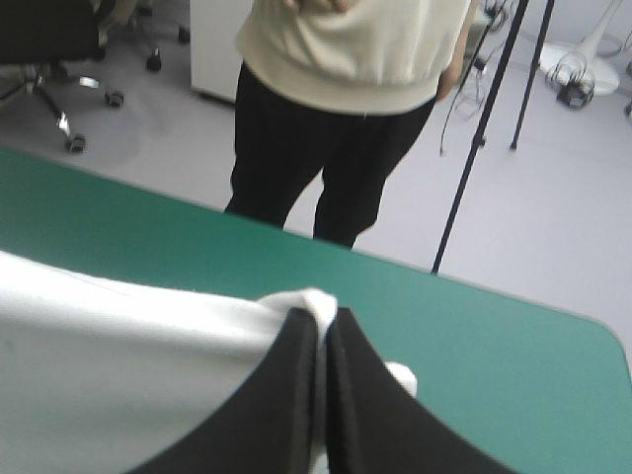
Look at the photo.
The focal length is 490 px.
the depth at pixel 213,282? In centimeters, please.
52.3 centimeters or so.
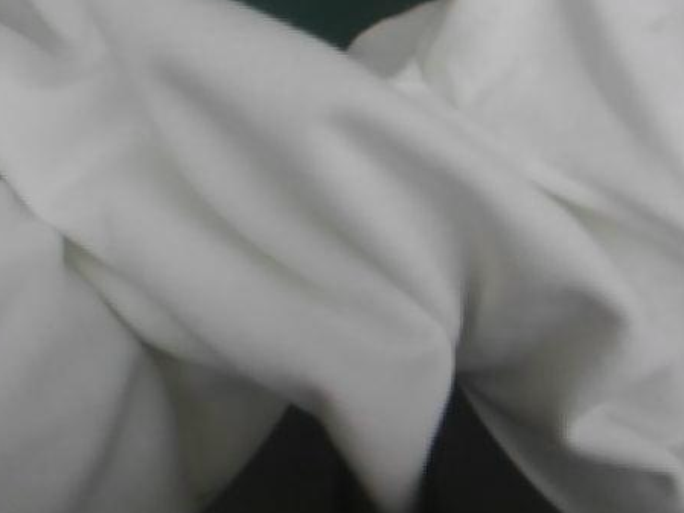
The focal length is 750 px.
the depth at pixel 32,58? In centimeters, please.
10.6 centimeters or so.
